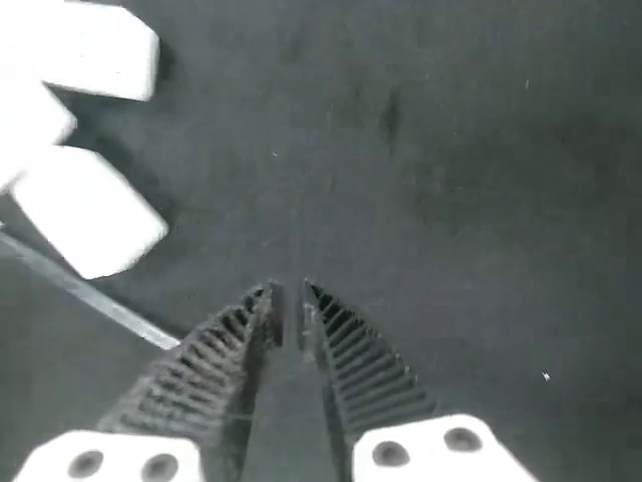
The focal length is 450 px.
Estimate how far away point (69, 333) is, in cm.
20.7
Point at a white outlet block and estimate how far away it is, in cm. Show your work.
Position in the image: (78, 201)
Opposite edges: (42, 161), (135, 262)
Size in the image = sqrt((135 - 42)^2 + (262 - 161)^2) = 137 px
Physical size: about 5.4 cm
Distance from the camera = focal length * physical size / size in the image = 450 * 5.4 / 137 = 17.7 cm
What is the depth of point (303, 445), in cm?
21.1
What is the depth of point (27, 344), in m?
0.208
